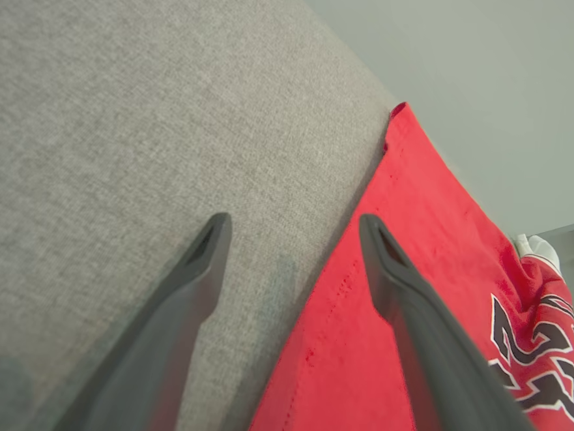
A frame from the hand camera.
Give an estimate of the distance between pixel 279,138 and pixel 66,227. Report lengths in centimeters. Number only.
9.5
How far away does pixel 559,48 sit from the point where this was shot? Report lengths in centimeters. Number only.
43.6
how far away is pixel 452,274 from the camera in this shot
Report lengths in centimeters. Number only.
20.6
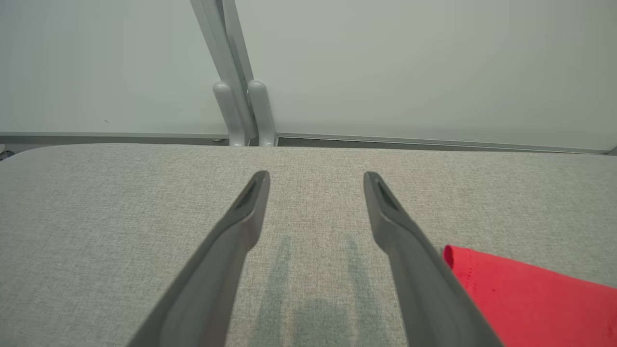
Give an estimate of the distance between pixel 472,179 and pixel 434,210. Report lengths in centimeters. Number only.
5.2
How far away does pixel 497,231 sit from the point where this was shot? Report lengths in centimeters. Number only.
16.6
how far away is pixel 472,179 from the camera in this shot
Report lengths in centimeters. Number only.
19.3
